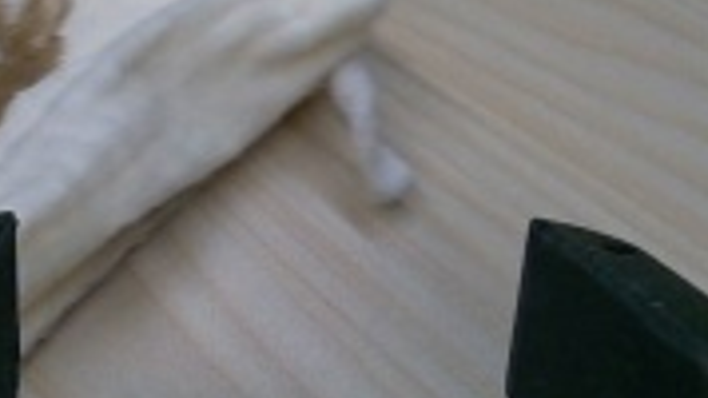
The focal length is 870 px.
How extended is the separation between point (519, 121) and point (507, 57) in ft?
0.054

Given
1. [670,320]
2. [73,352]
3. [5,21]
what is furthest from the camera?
[5,21]

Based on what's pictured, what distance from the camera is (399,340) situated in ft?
0.484

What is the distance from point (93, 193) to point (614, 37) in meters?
0.115

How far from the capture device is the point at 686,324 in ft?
0.263

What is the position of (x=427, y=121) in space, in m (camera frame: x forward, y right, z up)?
(0.174, 0.013, 0.015)

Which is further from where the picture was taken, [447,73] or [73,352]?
[447,73]

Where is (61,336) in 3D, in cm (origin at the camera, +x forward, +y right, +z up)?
(13.8, -4.8, -2.3)

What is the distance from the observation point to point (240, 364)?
0.140m

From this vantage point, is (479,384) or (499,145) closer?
(479,384)

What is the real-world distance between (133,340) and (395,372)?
4.3cm

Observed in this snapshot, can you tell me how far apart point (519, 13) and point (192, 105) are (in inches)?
3.08

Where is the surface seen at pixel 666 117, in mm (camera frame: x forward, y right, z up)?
(183, 59, 16)

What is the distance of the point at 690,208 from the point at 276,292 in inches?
3.06

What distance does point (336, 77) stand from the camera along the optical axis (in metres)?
0.171

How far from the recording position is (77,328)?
13.9 cm

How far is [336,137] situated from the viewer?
0.169 metres

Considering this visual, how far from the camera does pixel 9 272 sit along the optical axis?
3.38 inches

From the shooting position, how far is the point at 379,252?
0.513 ft

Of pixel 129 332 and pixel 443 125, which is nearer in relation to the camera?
pixel 129 332

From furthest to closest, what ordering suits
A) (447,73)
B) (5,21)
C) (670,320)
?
(447,73), (5,21), (670,320)

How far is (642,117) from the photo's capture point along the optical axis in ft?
0.598
